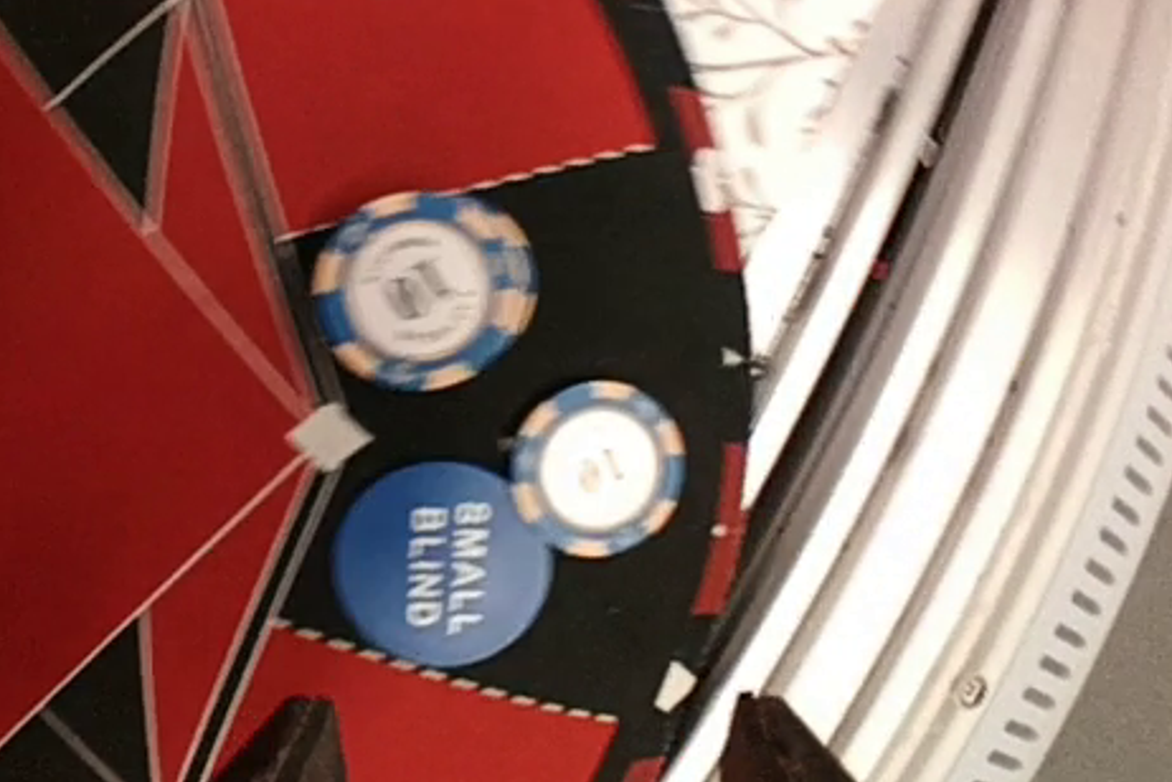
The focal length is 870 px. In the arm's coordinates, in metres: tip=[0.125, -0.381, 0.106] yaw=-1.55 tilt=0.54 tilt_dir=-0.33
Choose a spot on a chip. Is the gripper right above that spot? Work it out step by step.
Chip: pixel (597, 473)
Spot straight below the gripper: (448, 556)
Offset right in the image ≈ 0.033 m
Offset up in the image ≈ 0.018 m
Image right, in the arm's axes = (cos(yaw), sin(yaw)) = (cos(-1.55), sin(-1.55)) = (0.021, -1.000)
Image up, in the arm's axes = (-sin(yaw), cos(yaw)) = (1.000, 0.021)
Move = offset right × image right + offset up × image up = 0.033 × (0.021, -1.000) + 0.018 × (1.000, 0.021) = (0.019, -0.033) m
New position = tip + move = (0.125, -0.381) + (0.019, -0.033) = (0.144, -0.414) m
Length of the move = √(0.019² + (-0.033)²) = 0.038 m
Lined up (within 0.02 m)? 0.038 ≥ 0.02, so no
